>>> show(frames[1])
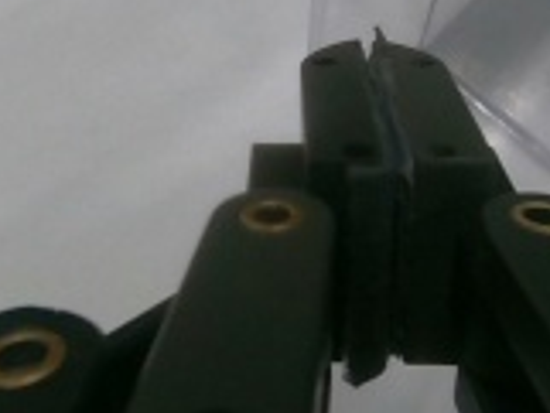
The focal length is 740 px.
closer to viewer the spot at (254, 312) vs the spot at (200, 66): The spot at (254, 312).
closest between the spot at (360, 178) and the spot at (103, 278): The spot at (360, 178).
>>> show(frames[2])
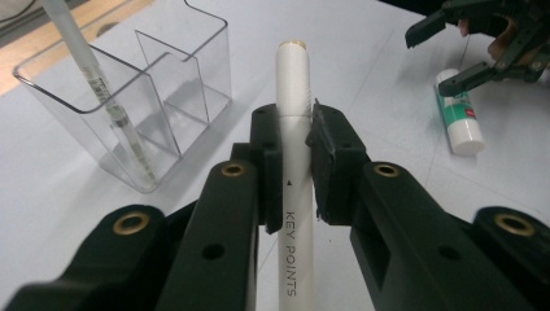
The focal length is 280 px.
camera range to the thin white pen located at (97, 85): 18 cm.
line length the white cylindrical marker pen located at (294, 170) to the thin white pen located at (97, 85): 16 cm.
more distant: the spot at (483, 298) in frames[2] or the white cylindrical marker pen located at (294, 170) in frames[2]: The white cylindrical marker pen located at (294, 170) in frames[2].
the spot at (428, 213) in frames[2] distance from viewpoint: 6 cm.
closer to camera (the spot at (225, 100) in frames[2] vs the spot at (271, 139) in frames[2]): The spot at (271, 139) in frames[2].
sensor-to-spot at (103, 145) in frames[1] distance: 16 cm.
